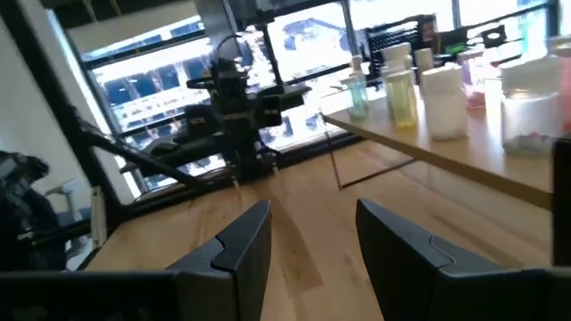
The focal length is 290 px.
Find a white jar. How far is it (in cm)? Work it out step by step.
Position in the image: (444, 96)
Endpoints: (442, 67), (448, 139)
Size in the image = √((448 − 442)² + (139 − 67)²) = 72 px
True size ≈ 6.5 cm
Depth = focal length × true size / size in the image = 290 × 6.5 / 72 = 26.2 cm
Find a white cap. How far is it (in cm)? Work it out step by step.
Position in the image: (533, 74)
Endpoints: (530, 61), (531, 88)
Size in the image = √((531 − 530)² + (88 − 61)²) = 27 px
True size ≈ 1.8 cm
Depth = focal length × true size / size in the image = 290 × 1.8 / 27 = 19.3 cm
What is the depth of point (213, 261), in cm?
6.1
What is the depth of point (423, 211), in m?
0.425
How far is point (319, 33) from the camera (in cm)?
207.0
